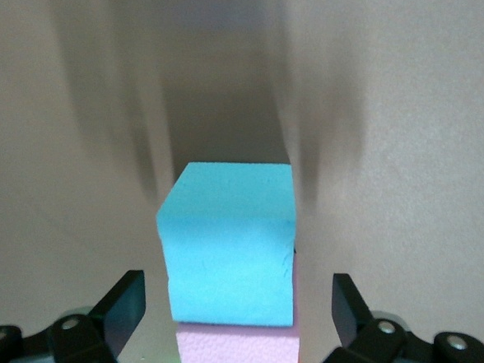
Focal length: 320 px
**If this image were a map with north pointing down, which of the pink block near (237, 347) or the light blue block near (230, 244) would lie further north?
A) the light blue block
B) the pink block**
B) the pink block

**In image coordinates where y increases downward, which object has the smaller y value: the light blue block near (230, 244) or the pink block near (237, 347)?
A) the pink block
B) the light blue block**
B) the light blue block

